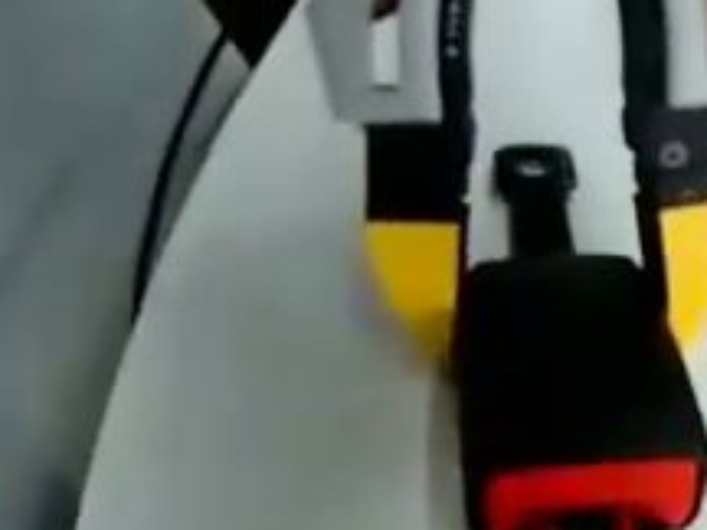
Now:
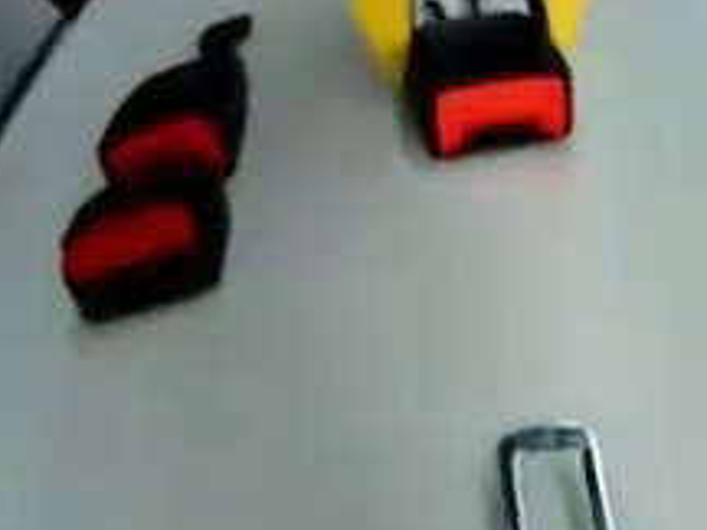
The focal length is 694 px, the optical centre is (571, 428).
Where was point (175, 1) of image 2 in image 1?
hidden
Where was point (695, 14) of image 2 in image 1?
out of view
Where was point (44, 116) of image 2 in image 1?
[232, 229]
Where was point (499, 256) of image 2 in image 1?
out of view
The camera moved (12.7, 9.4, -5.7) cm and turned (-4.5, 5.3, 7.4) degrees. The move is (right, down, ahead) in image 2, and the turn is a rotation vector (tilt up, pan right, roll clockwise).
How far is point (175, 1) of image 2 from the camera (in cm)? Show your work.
In image 1: hidden, so can't triangulate
Estimated depth ≈ 31.7 cm
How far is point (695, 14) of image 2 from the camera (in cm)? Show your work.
In image 1: out of view, so can't triangulate
Estimated depth ≈ 29.5 cm
